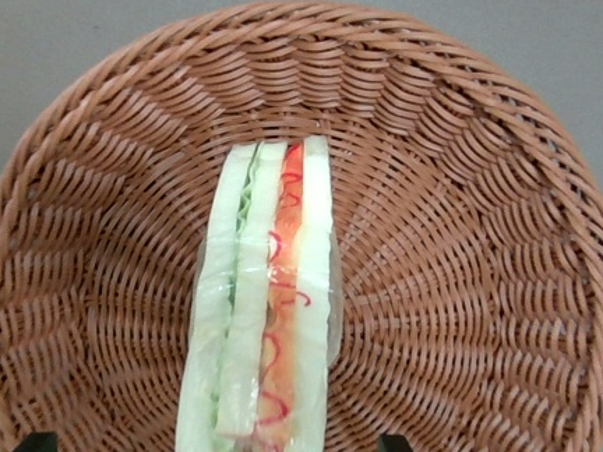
Estimate the camera's range to pixel column 27, row 32. Use cm.
The depth is 27 centimeters.
How far back from the lens is pixel column 16, row 377? Use cm.
24 centimeters, roughly.
Could you estimate how far pixel column 358, row 24 is from the camera? Use cm.
23 centimeters or so.
